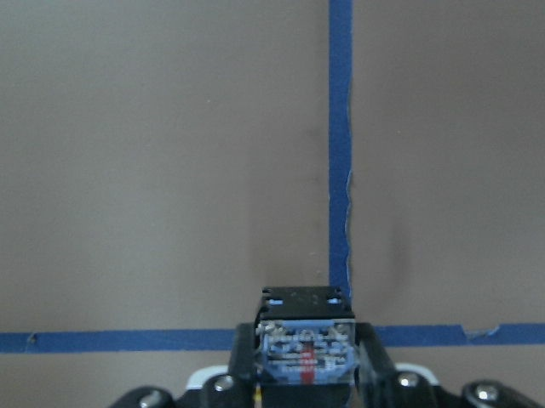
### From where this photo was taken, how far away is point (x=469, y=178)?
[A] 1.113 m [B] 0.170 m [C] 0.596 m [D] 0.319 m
[B] 0.170 m

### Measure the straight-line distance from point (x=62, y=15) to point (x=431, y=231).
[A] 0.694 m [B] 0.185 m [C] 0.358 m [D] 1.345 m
[B] 0.185 m

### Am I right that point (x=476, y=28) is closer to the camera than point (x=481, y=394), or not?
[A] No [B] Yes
[A] No

